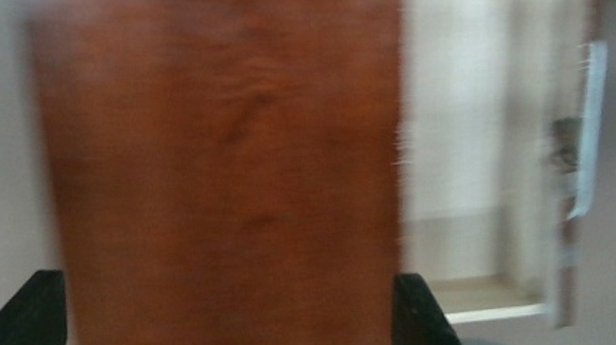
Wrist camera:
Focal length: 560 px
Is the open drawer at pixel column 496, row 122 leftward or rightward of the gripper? right
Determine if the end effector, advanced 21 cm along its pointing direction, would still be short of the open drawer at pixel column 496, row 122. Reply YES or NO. YES
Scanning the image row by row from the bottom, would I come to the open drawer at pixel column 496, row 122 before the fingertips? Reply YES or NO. NO
